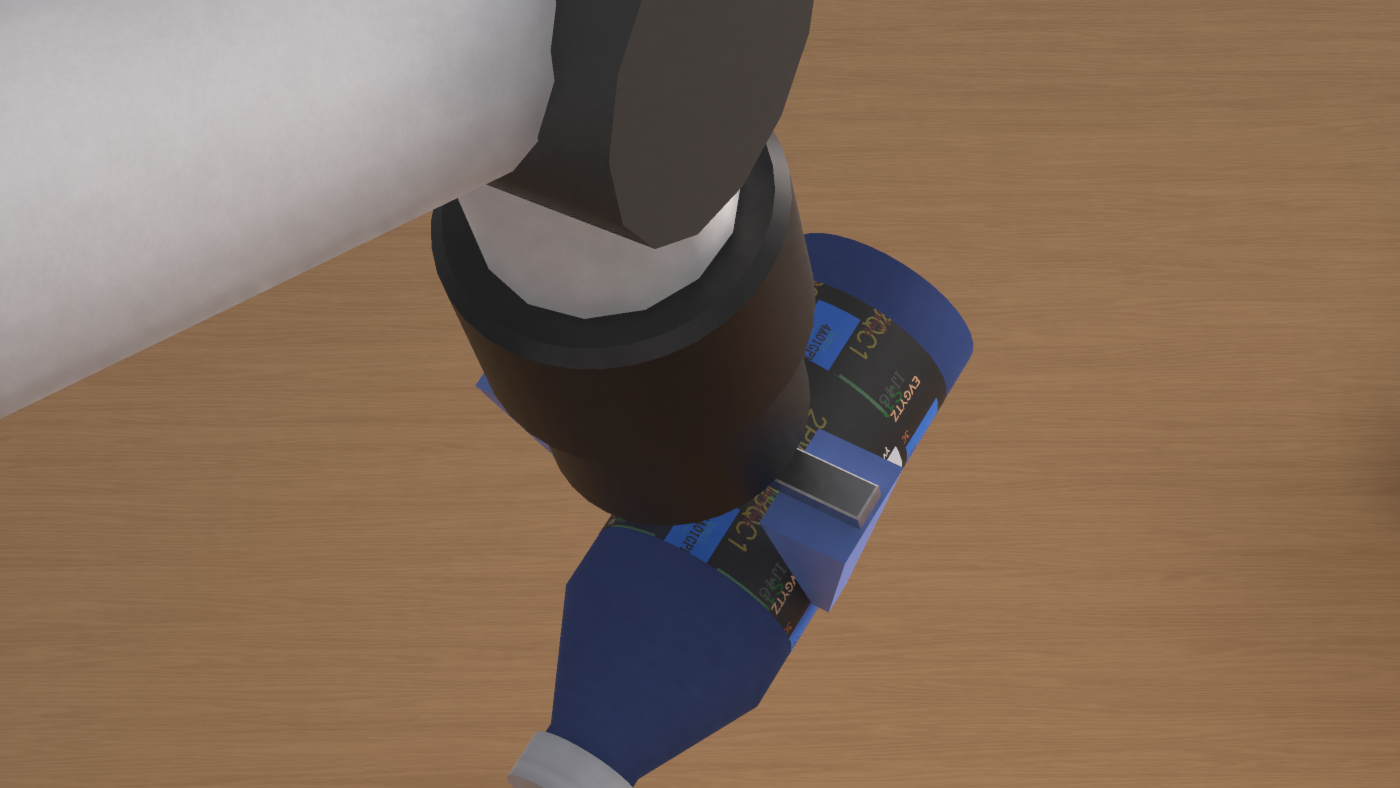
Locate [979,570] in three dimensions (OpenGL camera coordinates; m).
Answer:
(0.245, -0.155, -2.203)

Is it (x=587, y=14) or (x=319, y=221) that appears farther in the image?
(x=587, y=14)

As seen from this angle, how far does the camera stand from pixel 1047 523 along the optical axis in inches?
88.39

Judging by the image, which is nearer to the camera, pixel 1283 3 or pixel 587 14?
pixel 587 14

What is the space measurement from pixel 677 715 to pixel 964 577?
1.60 metres

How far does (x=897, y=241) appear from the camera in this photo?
253.7cm

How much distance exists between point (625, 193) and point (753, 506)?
0.21m

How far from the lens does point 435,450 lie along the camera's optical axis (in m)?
2.31

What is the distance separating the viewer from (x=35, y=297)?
12.45 inches

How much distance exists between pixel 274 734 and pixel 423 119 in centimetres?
174.5

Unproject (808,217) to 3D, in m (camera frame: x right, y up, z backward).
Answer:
(0.111, 0.180, -2.566)

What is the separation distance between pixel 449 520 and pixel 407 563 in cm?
6.2

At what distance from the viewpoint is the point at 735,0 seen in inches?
17.00

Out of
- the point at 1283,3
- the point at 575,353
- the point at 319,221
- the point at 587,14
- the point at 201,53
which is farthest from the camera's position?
the point at 1283,3

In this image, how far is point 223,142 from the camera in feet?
1.12

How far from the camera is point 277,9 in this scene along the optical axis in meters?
0.36

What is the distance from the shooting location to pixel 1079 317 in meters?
2.45
